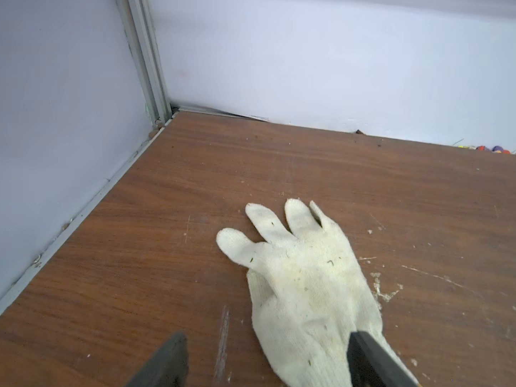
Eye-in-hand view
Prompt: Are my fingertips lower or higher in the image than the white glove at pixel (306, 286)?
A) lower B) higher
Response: A

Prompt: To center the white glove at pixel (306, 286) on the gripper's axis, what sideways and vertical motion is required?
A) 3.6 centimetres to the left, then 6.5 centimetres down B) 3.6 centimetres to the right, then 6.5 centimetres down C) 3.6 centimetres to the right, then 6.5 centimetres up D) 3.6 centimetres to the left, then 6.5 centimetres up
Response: B

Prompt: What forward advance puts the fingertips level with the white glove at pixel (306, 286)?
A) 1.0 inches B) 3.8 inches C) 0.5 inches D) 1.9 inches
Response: B

